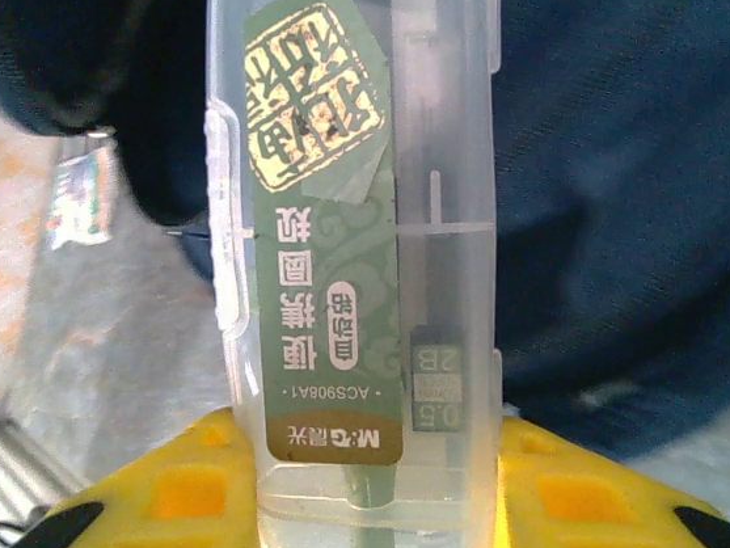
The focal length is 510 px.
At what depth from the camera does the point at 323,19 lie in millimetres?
72

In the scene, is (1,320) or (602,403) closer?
(602,403)

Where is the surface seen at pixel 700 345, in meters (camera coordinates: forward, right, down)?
(0.180, 0.121, 0.026)

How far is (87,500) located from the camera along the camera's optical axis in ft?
0.221

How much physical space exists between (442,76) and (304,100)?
0.022m

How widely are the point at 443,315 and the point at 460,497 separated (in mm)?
29

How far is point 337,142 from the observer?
0.073 metres

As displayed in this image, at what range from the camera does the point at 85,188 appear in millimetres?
524

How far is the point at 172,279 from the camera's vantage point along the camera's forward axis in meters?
0.414

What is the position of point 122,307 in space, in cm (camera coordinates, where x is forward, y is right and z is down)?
(46.2, -21.4, 2.9)

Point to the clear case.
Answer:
(355, 207)

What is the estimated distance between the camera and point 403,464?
0.260 feet

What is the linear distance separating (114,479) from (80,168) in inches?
21.56

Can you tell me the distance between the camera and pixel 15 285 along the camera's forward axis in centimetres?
66.8

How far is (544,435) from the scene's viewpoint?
8.3 centimetres

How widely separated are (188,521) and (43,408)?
0.596 metres

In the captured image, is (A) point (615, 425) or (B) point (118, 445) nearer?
(A) point (615, 425)

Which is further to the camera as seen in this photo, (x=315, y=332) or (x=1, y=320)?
(x=1, y=320)
